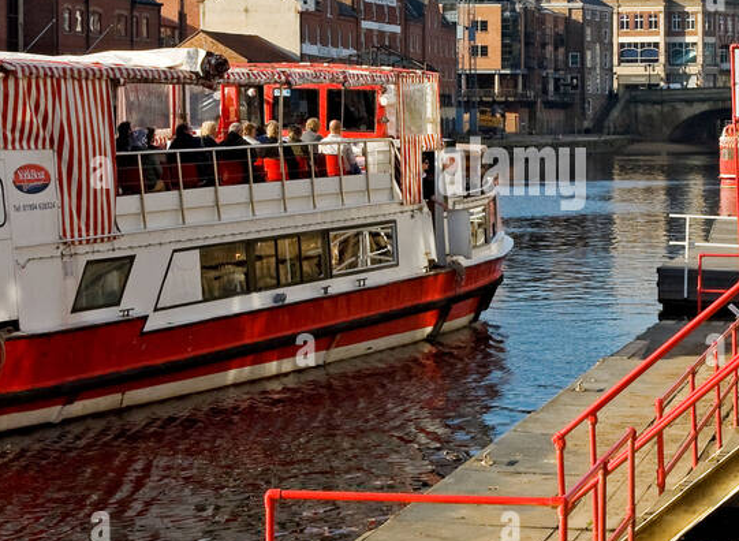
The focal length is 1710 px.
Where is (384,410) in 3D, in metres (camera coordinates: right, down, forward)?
(0.22, 2.04, 25.00)

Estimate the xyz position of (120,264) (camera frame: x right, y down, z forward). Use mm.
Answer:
(-3371, -87, 23694)

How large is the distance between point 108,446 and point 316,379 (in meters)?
6.09

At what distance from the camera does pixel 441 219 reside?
32.6m

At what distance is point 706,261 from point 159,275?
39.3 ft

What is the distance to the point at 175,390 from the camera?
2488cm

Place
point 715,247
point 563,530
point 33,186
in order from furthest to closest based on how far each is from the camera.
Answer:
point 715,247 > point 33,186 > point 563,530

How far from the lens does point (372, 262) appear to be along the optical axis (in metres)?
30.3

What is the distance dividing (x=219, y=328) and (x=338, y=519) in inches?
334

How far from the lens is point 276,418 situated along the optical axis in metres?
23.9

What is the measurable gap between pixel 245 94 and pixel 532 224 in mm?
29116

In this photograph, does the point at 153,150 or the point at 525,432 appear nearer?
the point at 525,432

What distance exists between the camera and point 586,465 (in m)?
15.9

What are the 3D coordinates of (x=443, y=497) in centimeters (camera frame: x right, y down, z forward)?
(40, 122, 917)

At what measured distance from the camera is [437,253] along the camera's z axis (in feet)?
106

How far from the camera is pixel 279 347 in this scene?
27303mm

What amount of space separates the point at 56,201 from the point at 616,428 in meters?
8.54

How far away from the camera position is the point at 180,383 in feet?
81.9

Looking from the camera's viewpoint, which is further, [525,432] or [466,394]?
[466,394]

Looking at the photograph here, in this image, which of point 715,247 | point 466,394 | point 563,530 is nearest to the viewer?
point 563,530

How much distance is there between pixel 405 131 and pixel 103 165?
9542 mm

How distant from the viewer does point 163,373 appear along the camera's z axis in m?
24.5

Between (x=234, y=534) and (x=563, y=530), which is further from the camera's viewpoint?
(x=234, y=534)
